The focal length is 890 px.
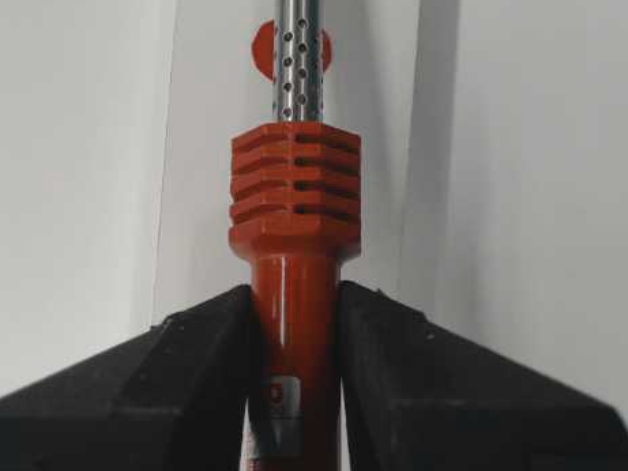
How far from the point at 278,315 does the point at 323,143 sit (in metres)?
0.031

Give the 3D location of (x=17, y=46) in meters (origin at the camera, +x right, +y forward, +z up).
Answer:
(-0.072, 0.214, 0.046)

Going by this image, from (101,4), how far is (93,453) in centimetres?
16.4

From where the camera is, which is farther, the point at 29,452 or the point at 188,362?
the point at 188,362

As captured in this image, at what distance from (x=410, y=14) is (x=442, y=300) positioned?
70 millimetres

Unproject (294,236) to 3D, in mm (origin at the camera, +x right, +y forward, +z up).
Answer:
(-3, 149, 0)

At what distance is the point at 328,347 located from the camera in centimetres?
15.0

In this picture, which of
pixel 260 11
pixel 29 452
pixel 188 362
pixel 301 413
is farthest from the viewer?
pixel 260 11

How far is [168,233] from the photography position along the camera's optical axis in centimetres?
19.9

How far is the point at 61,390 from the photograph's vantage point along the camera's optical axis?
90 mm

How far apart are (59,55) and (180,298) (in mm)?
69

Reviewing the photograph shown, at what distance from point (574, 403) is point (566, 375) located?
5.80 inches

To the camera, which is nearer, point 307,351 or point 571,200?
point 307,351

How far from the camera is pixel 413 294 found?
0.221m

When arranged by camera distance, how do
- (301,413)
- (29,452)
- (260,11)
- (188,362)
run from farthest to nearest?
(260,11) → (301,413) → (188,362) → (29,452)

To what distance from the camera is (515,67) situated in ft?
0.750

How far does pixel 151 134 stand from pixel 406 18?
0.067 m

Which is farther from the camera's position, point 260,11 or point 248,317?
point 260,11

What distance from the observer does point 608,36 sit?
0.232 meters

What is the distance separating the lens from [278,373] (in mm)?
147

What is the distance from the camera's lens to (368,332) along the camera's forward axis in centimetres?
11.8

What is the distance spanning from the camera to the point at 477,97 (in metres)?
0.227

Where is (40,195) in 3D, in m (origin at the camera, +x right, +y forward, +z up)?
(-0.066, 0.213, 0.010)
